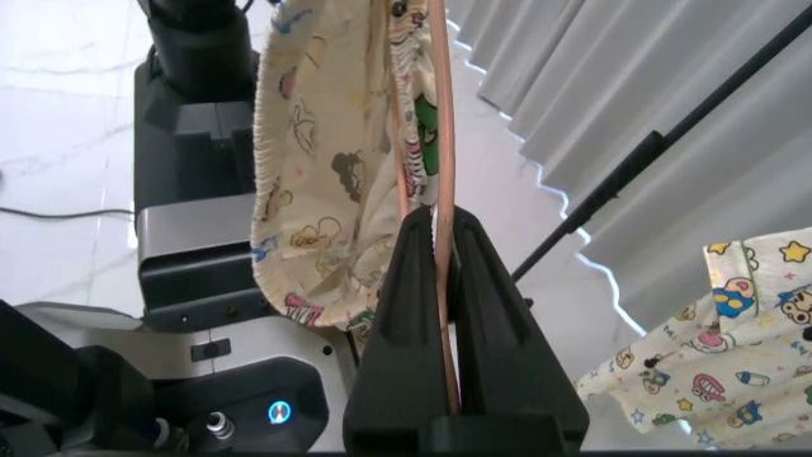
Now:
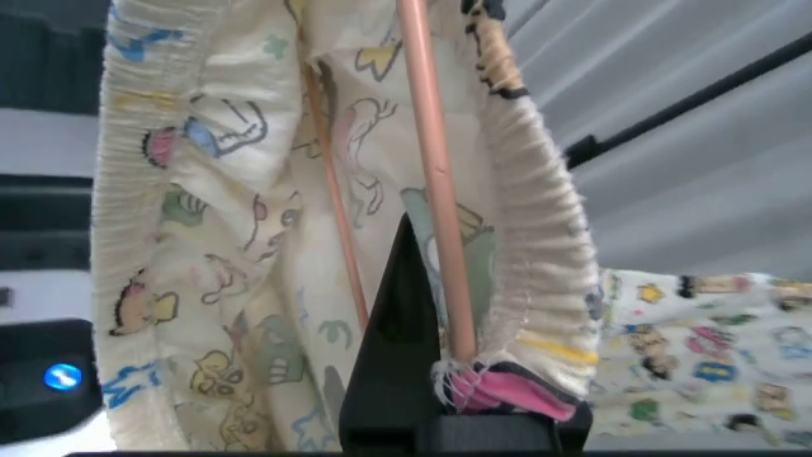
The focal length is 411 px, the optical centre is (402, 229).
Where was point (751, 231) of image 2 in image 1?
out of view
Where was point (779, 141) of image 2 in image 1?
out of view
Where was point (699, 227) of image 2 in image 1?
[804, 194]
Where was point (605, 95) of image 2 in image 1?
[648, 100]
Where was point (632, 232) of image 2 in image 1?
[728, 221]
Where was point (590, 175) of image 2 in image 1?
[660, 179]
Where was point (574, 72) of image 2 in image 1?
[608, 90]
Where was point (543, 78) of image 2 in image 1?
[579, 104]
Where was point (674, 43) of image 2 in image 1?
[701, 33]
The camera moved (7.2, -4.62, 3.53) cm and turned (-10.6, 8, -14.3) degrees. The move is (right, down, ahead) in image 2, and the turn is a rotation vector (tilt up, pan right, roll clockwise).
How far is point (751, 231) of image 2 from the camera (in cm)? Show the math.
Same point in image 1: out of view, so can't triangulate
Depth ~ 101.1 cm
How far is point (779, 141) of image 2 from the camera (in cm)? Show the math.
Same point in image 1: out of view, so can't triangulate
Depth ~ 97.5 cm
